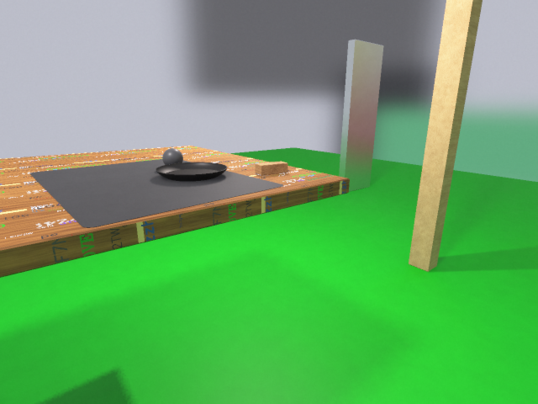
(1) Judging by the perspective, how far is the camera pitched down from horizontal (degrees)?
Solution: 16°
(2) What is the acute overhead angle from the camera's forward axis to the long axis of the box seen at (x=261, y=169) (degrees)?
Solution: 60°
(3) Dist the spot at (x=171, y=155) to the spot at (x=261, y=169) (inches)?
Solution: 7.7 in
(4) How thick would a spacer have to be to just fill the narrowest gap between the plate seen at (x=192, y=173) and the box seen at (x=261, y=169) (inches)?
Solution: 2.2 in
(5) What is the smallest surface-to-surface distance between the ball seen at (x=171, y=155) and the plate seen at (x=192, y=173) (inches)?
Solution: 0.4 in
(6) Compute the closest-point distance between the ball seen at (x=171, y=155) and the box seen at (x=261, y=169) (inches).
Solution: 6.4 in
